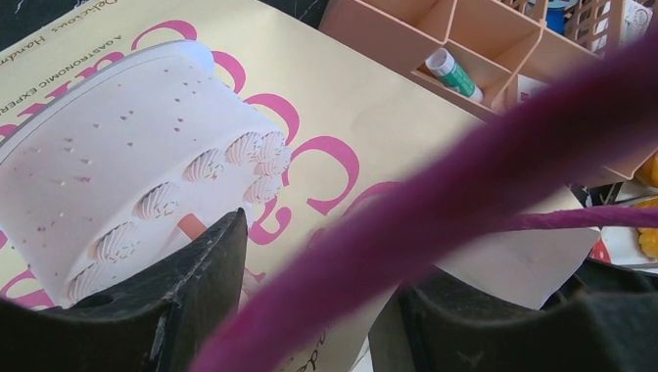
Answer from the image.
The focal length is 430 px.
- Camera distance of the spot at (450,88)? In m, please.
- The camera is 0.361 metres from the spot at (450,88).
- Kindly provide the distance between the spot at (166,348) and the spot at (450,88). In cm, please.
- Just about 33.6 centimetres.
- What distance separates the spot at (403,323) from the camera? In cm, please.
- 8.3 centimetres from the camera.
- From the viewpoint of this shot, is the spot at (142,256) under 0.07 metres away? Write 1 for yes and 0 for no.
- 0
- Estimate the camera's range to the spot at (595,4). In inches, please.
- Roughly 16.9 inches from the viewpoint.
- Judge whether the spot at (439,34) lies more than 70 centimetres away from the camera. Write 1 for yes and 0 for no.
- 0
